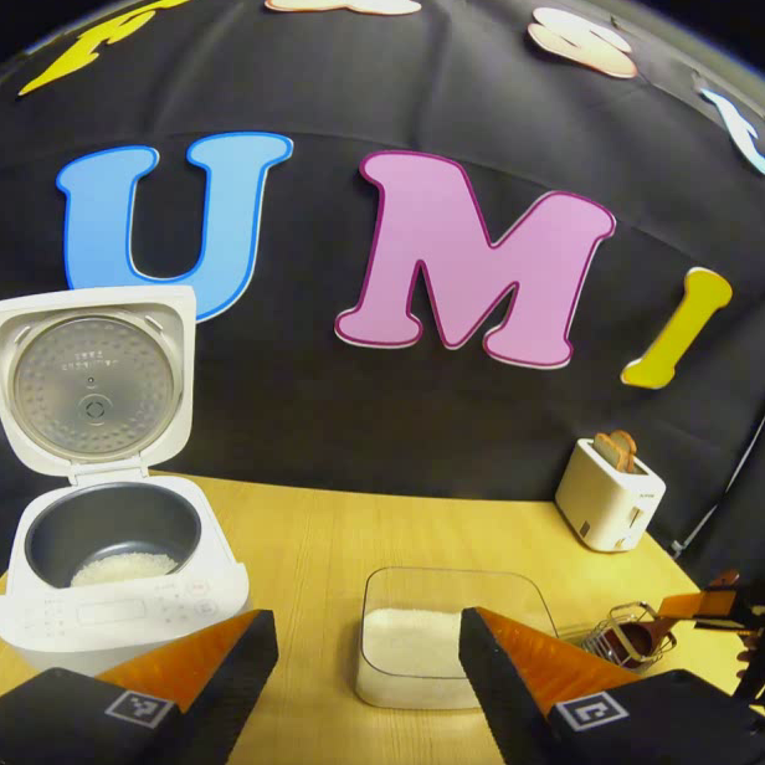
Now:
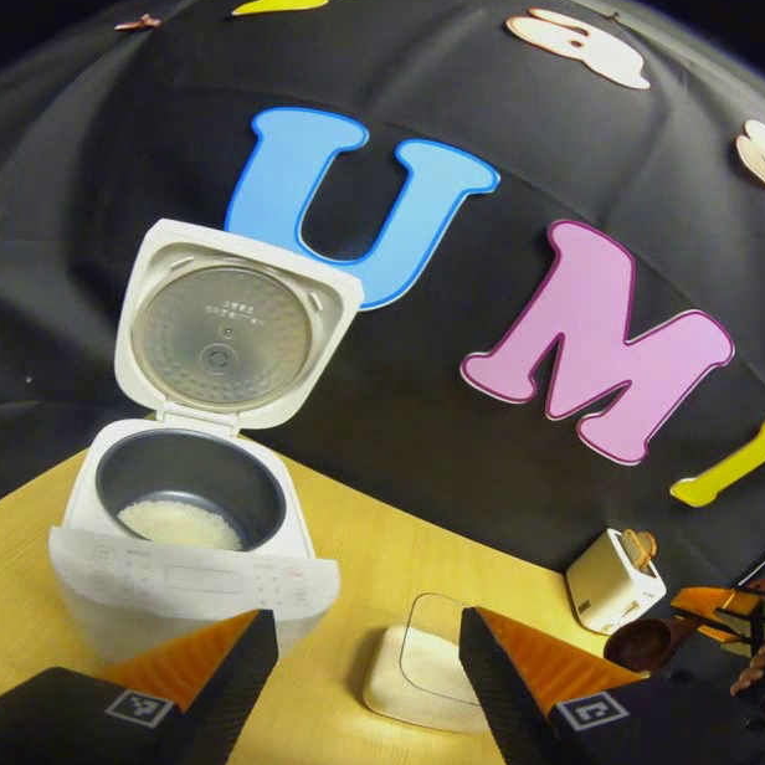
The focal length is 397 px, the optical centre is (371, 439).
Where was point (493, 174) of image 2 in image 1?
[285, 140]
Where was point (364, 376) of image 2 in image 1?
[251, 375]
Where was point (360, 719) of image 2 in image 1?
[364, 716]
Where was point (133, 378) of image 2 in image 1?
[34, 454]
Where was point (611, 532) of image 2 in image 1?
[582, 442]
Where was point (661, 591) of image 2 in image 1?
[660, 489]
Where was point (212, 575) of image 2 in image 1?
[117, 606]
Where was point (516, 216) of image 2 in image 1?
[325, 170]
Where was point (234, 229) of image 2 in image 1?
[72, 284]
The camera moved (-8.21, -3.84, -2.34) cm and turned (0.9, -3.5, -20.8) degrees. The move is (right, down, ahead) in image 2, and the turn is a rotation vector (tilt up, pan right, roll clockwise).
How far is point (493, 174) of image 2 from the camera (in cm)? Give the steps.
Same point in image 1: (285, 140)
Lens distortion: too large to triangulate
Estimated depth ≈ 35.8 cm
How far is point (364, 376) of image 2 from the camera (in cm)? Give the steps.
Same point in image 1: (251, 375)
Lens distortion: too large to triangulate
Estimated depth ≈ 57.9 cm
